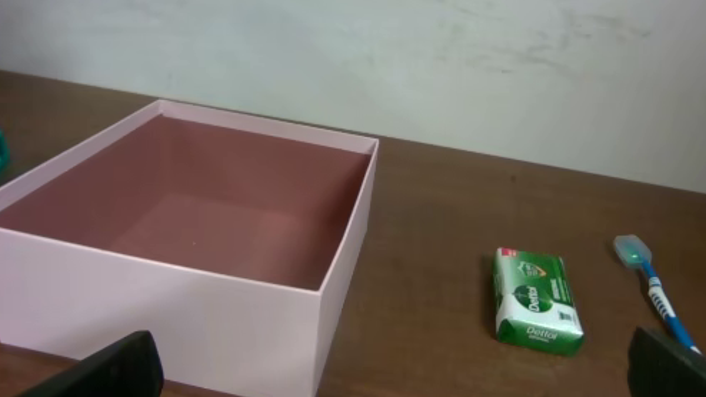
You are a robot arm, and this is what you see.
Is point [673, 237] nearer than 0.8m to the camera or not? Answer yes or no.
yes
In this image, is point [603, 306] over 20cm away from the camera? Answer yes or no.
yes
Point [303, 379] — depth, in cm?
About 25cm from the camera.
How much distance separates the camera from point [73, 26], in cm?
It's roughly 63cm from the lens.
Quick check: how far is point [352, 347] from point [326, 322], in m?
Looks like 0.07m.
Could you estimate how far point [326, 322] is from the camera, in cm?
The depth is 25cm.
